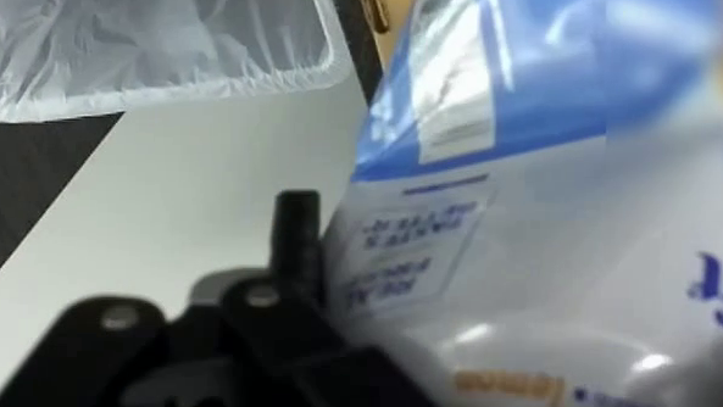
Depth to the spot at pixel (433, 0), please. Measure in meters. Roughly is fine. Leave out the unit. 0.15
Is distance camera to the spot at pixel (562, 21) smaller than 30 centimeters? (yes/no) yes
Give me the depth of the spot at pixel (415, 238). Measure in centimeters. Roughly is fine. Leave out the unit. 13
